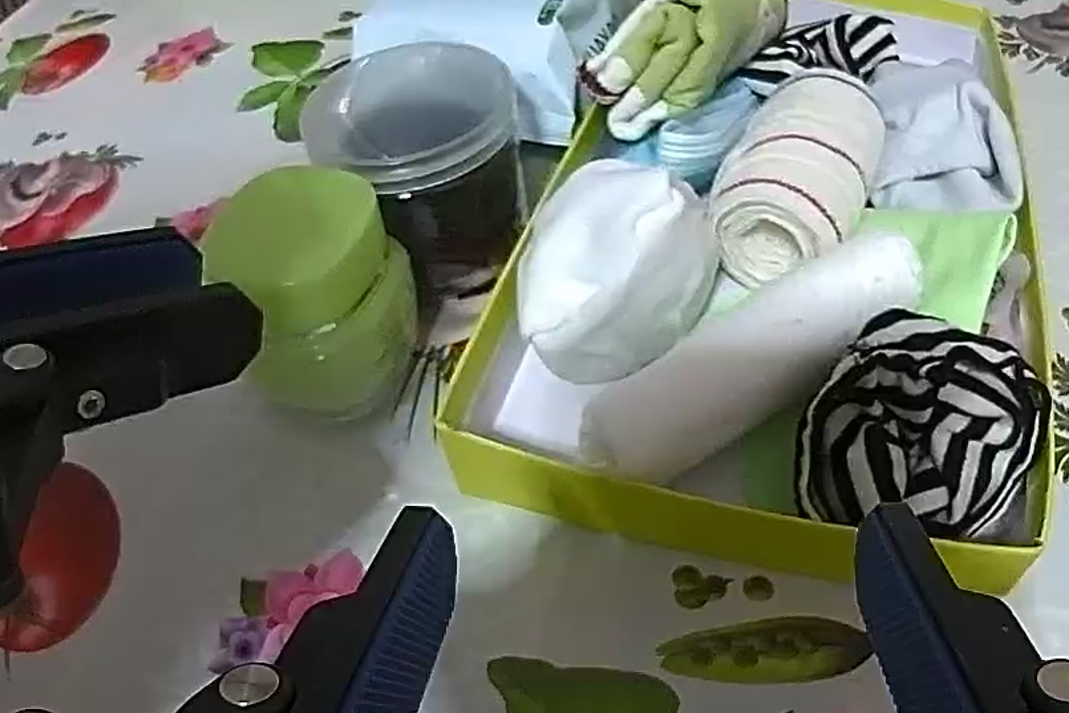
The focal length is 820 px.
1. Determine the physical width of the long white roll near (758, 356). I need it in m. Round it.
For the long white roll near (758, 356), the width is 0.03 m.
